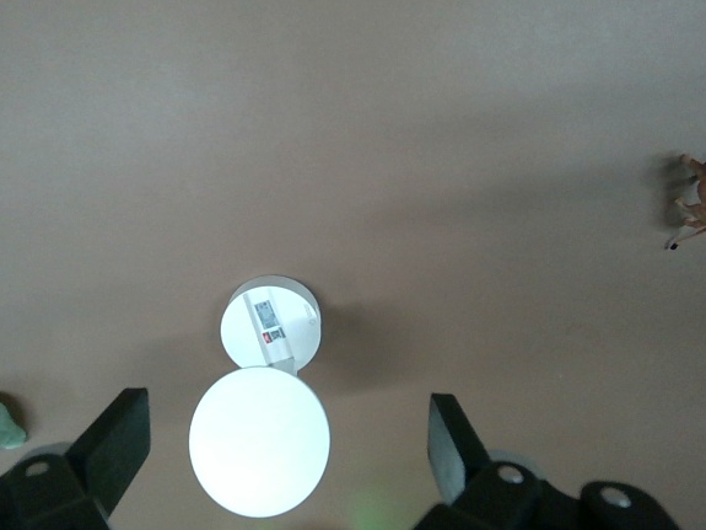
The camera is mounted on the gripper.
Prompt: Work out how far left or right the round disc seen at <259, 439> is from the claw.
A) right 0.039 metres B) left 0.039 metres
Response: B)

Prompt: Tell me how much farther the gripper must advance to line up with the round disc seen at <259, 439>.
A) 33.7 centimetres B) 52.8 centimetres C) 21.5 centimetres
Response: C)

